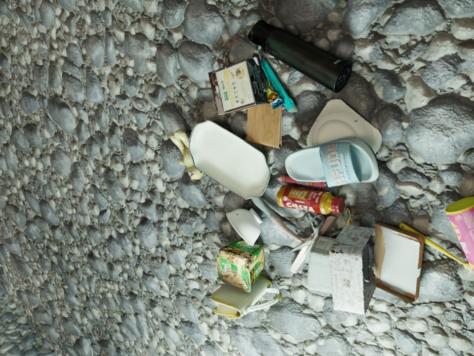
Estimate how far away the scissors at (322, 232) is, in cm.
118.4
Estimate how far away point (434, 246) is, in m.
1.022
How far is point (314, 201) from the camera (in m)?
1.117
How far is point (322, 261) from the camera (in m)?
1.107
